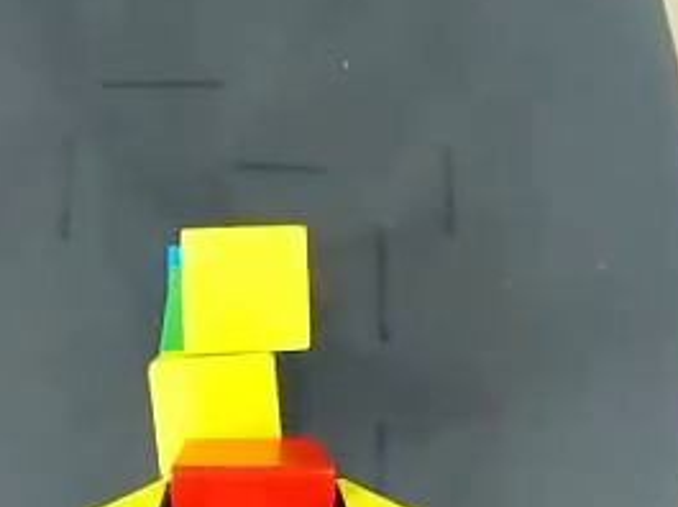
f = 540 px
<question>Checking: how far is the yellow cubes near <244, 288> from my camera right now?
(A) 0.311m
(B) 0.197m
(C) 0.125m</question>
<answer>(C) 0.125m</answer>
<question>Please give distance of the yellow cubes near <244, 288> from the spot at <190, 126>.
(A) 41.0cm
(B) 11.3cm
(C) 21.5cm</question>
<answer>(B) 11.3cm</answer>
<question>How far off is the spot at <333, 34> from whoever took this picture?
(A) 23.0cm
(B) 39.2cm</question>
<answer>(A) 23.0cm</answer>
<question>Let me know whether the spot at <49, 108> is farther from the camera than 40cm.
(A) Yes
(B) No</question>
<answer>(B) No</answer>
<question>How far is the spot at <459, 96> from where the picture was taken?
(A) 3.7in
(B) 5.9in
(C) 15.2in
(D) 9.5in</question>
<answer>(D) 9.5in</answer>
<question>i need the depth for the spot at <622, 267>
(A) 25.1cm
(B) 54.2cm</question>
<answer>(A) 25.1cm</answer>
